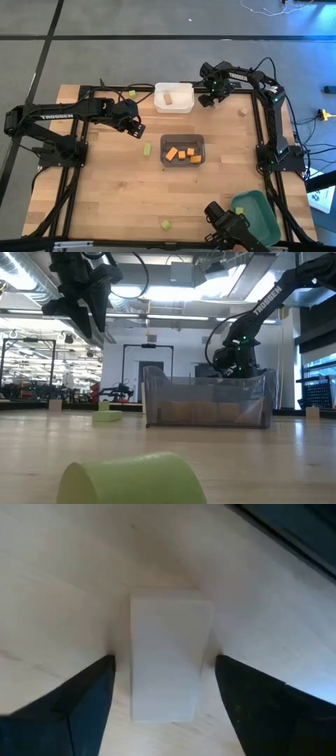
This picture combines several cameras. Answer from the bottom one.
**Question:** From the fingertips, how would one move along the gripper's axes to arrive at the pale tan block seen at x=171, y=655? Answer in a sentence.
**Answer:** The three-part move needed to put the fingertips on the pale tan block seen at x=171, y=655 is 0.0 inches to the right, 0.4 inches up and 0.3 inches back.

